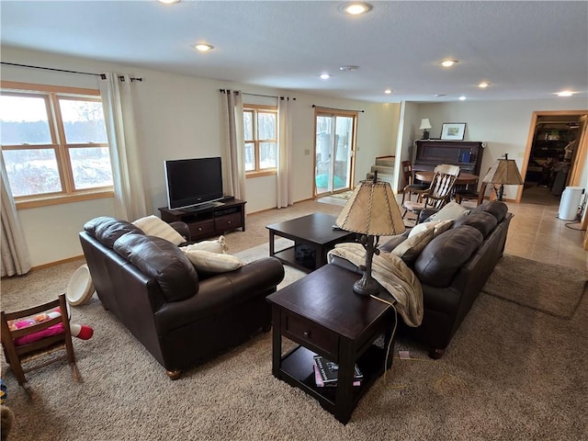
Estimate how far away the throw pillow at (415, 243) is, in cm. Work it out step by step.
Edges: (399, 257), (433, 229)
Real size: about 30.9 cm
Size in the image = sqrt((433 - 399)^2 + (257 - 229)^2) = 44 px
Focal length: about 320 px
Distance from the camera = focal length * real size / size in the image = 320 * 30.9 / 44 = 224.7 cm
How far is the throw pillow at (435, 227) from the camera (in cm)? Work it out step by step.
Edges: (411, 230), (453, 221)
Real size: about 34.9 cm
Size in the image = sqrt((453 - 411)^2 + (230 - 221)^2) = 43 px
Distance from the camera = focal length * real size / size in the image = 320 * 34.9 / 43 = 259.7 cm
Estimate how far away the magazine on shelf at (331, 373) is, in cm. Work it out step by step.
Edges: (314, 373), (362, 373)
Real size: about 27.4 cm
Size in the image = 362 - 314 = 48 px
Distance from the camera = focal length * real size / size in the image = 320 * 27.4 / 48 = 182.7 cm
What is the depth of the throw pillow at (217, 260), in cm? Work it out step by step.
Edges: (186, 257), (243, 264)
Real size: about 36.8 cm
Size in the image = sqrt((243 - 186)^2 + (264 - 257)^2) = 57 px
Distance from the camera = focal length * real size / size in the image = 320 * 36.8 / 57 = 206.6 cm
